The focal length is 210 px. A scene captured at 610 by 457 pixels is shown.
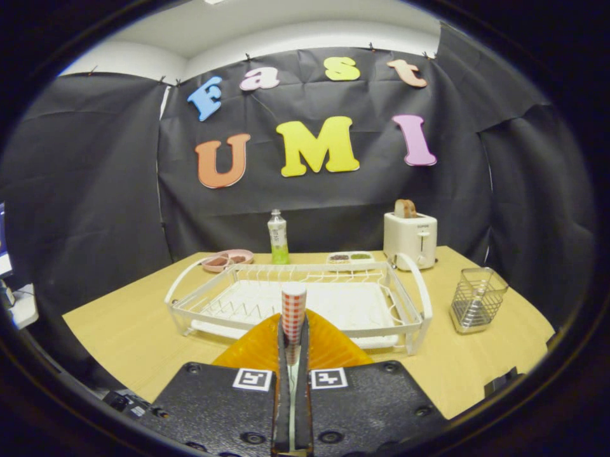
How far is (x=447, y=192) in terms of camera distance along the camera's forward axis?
0.774m

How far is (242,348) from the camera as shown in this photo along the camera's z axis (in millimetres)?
89

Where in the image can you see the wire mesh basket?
(476, 298)

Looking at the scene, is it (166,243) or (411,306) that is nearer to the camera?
(411,306)

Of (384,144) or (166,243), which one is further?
(166,243)

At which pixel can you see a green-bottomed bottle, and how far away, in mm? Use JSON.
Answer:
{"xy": [278, 238], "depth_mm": 630}

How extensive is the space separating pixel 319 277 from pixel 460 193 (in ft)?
2.691

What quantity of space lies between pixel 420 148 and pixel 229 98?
99.6cm

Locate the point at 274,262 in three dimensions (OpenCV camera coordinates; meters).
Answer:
(-0.100, 0.127, 0.658)

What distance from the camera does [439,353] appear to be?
0.598 ft

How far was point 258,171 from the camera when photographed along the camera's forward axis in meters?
0.868

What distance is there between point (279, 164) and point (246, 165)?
15.8 centimetres

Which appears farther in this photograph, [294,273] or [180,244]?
[180,244]

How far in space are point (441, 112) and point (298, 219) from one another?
3.270 ft

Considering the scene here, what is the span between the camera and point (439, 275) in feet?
1.570

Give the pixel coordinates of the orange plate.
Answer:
(330, 345)

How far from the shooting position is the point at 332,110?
0.790 metres

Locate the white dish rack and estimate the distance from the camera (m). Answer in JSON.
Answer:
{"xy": [339, 306], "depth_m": 0.365}

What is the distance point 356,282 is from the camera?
47.6 centimetres

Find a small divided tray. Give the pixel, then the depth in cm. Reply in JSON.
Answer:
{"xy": [349, 257], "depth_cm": 70.5}

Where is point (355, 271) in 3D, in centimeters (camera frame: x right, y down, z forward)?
(14.9, 14.5, 57.8)

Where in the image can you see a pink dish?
(227, 259)

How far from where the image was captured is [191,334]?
0.280m
